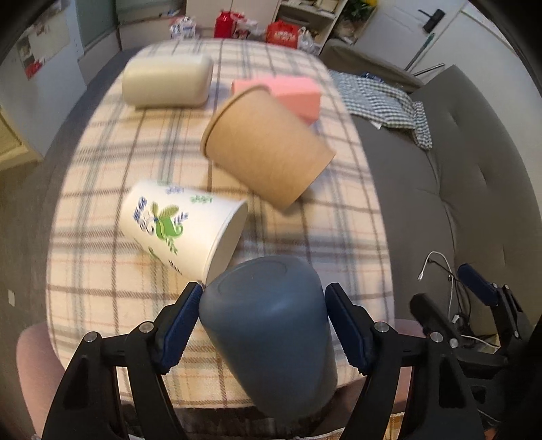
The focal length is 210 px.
Compute the depth of the surface at x=216, y=114 in camera coordinates. Answer in cm.
Around 13.4 centimetres
Length of the straight line joining the surface at x=172, y=195 and the surface at x=331, y=124? Answer in cm.
Around 24.7 centimetres
distance from camera to the surface at x=269, y=178? Answer in cm.
Around 15.3 centimetres
Tell me the distance from the viewpoint to the surface at x=172, y=195. Answer in cm.
Around 12.9 centimetres
How far apart are the surface at x=216, y=114 and the surface at x=133, y=184 in real space, point to point? Answer in cm.
Around 11.4 centimetres
depth of the surface at x=331, y=124
Answer in cm.
Around 26.3 centimetres
